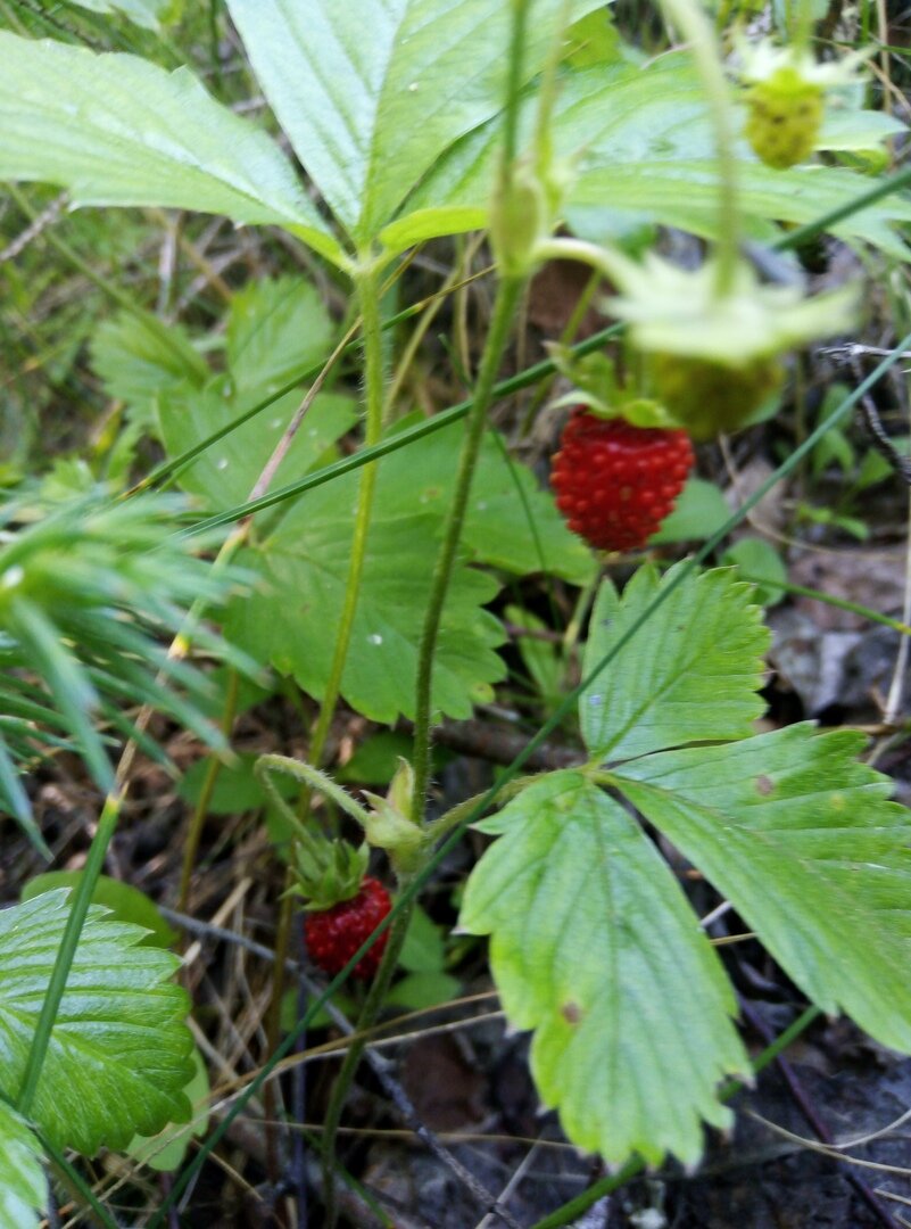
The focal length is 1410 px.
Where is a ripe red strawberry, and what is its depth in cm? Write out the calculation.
Pixel: (618, 478)
Edge pixels: (557, 506), (690, 444)
Span in pixels = sqrt((690 - 557)**2 + (506 - 444)**2) = 147 px
True span ~ 1.2 cm
Distance from the camera = focal length * true span / span in pixels = 1410 * 1.2 / 147 = 11.5 cm
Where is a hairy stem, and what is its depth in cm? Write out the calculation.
Pixel: (456, 534)
Edge pixels: (412, 817), (504, 282)
Span in pixels = sqrt((504 - 412)**2 + (817 - 282)**2) = 543 px
True span ~ 4.2 cm
Distance from the camera = focal length * true span / span in pixels = 1410 * 4.2 / 543 = 10.9 cm
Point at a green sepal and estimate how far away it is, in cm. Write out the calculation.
Pixel: (605, 389)
Edge pixels: (545, 348), (679, 426)
Span in pixels = sqrt((679 - 545)**2 + (426 - 348)**2) = 155 px
True span ~ 1.2 cm
Distance from the camera = focal length * true span / span in pixels = 1410 * 1.2 / 155 = 10.9 cm
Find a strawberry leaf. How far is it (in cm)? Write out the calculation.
Pixel: (603, 971)
Edge pixels: (529, 786), (680, 1159)
Span in pixels = sqrt((680 - 529)**2 + (1159 - 786)**2) = 402 px
True span ~ 3.1 cm
Distance from the camera = focal length * true span / span in pixels = 1410 * 3.1 / 402 = 10.9 cm
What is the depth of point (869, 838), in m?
0.12
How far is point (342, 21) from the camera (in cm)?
14.0
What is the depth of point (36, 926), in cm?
12.5
